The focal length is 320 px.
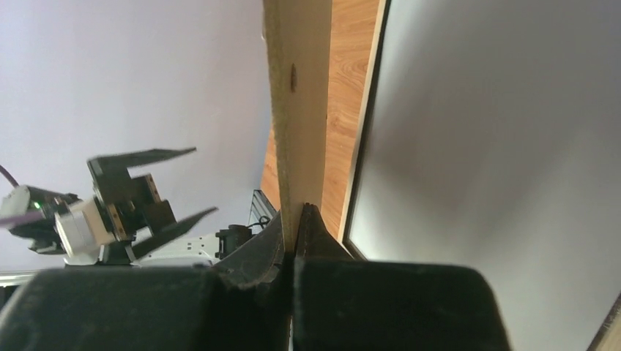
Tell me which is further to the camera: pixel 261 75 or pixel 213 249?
pixel 261 75

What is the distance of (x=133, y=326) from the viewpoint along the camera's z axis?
3.0 centimetres

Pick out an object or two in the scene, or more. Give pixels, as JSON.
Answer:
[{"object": "thin board", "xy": [296, 110]}]

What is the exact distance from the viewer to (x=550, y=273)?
214 millimetres

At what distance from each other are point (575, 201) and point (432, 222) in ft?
0.43

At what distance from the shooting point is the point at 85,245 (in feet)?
1.12

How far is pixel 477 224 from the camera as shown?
0.885 feet

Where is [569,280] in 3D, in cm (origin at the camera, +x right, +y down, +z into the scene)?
(17.1, 7.0, 20.3)

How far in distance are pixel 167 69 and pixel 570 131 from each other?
2.967 feet

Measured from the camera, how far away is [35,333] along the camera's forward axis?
30 millimetres

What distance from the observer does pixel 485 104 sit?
0.27 metres

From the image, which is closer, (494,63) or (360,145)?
(494,63)

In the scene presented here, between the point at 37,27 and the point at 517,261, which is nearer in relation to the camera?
the point at 517,261

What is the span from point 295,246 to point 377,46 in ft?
1.18

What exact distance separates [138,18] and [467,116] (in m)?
0.86

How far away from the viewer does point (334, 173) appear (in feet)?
1.89

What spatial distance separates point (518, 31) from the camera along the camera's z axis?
0.801ft

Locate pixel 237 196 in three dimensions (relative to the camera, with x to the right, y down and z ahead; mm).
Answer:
(-234, 76, 1056)
